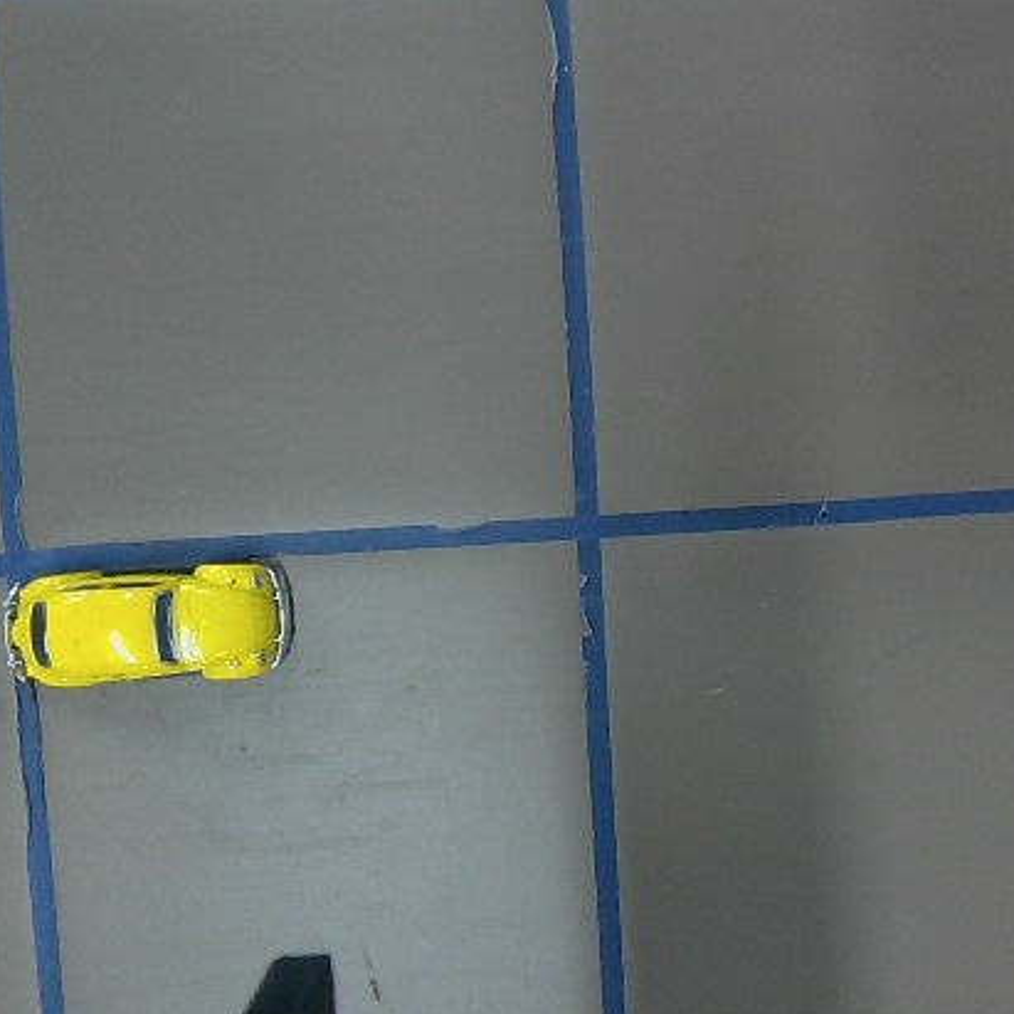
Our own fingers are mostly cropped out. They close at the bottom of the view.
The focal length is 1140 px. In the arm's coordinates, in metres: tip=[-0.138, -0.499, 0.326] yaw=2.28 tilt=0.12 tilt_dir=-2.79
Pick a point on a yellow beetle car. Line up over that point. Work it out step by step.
Yellow beetle car: at (215, 620)
Going straight down, the gripper lands at: (591, 705)
Error right in the image ≈ -0.152 m
Error up in the image ≈ 0.043 m
Image right, in the arm's axes = (cos(yaw), sin(yaw)) = (cos(2.28), sin(2.28)) = (-0.651, 0.759)
Image up, in the arm's axes = (-sin(yaw), cos(yaw)) = (-0.759, -0.651)
Move = error right · image right + error up · image up = -0.152 · (-0.651, 0.759) + 0.043 · (-0.759, -0.651) = (0.066, -0.143) m
Target = tip + move = (-0.138, -0.499) + (0.066, -0.143) = (-0.072, -0.642) m
Length of the move = √(0.066² + (-0.143)²) = 0.157 m
Lined up already (within 0.02 m)? 0.157 ≥ 0.02, so no
